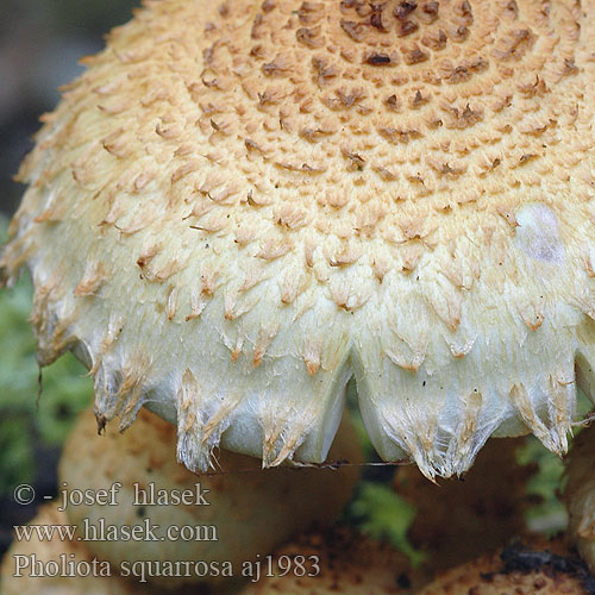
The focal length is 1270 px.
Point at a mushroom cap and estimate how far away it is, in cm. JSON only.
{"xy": [227, 495], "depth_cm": 17.6}
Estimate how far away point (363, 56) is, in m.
0.16
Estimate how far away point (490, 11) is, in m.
0.16
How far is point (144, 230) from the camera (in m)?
0.15
